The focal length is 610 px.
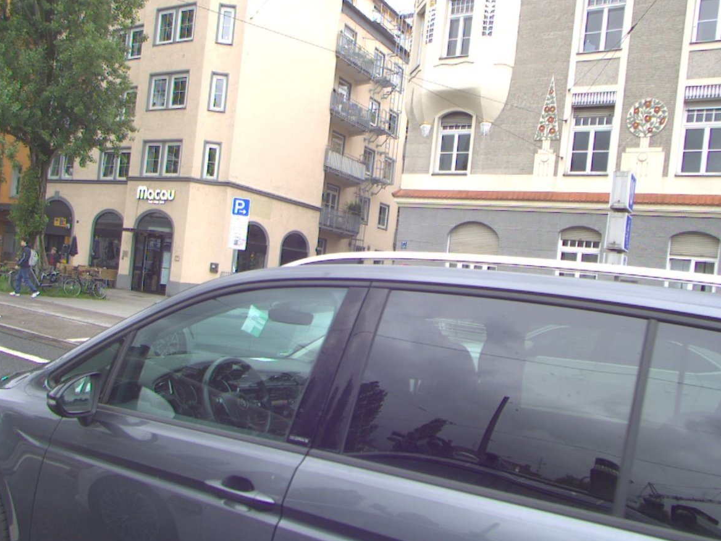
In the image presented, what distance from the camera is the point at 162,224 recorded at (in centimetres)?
2801

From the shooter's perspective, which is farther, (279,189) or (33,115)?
(279,189)

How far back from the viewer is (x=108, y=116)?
2023cm

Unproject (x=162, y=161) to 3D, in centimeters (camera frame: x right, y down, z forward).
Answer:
(-914, -484, 2831)

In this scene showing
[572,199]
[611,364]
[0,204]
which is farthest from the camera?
[0,204]

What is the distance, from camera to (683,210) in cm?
1762

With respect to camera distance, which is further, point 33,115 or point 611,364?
point 33,115

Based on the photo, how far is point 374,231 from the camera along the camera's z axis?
132 ft

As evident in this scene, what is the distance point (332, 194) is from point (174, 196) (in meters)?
11.0

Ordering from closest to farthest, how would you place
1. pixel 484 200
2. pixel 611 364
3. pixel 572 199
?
pixel 611 364 → pixel 572 199 → pixel 484 200

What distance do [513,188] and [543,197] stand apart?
43.9 inches

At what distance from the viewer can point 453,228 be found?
21.5 meters

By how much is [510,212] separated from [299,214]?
13936 mm

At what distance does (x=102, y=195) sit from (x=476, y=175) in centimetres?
2055

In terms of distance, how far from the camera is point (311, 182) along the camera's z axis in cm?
3229

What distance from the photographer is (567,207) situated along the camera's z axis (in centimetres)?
1935

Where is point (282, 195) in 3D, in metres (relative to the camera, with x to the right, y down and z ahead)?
(-3.88, -3.55, 30.36)

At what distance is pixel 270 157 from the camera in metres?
29.5

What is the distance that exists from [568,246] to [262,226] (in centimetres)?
1496

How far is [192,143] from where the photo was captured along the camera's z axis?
2725cm

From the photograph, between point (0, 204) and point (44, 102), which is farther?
point (0, 204)

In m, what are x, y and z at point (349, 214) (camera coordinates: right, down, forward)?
(-0.66, -3.12, 35.40)

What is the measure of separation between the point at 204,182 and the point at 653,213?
18.3 m
